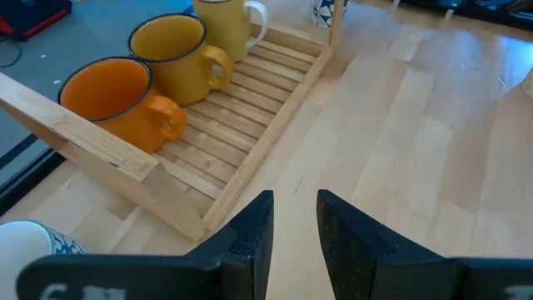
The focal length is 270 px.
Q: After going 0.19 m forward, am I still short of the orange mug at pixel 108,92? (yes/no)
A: yes
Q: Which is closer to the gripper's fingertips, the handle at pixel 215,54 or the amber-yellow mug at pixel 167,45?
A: handle
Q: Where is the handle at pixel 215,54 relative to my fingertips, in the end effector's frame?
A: 0.086 m to the left, 0.056 m up and 0.302 m forward
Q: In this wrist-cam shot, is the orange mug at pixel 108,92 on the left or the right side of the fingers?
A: left
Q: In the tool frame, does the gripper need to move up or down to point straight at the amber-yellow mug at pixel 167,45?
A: up
